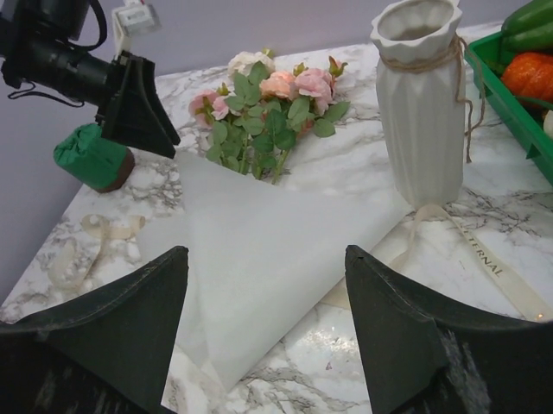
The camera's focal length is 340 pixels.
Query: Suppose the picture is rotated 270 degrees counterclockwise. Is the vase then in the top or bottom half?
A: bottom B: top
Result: A
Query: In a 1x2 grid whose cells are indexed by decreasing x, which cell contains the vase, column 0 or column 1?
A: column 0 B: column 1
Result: A
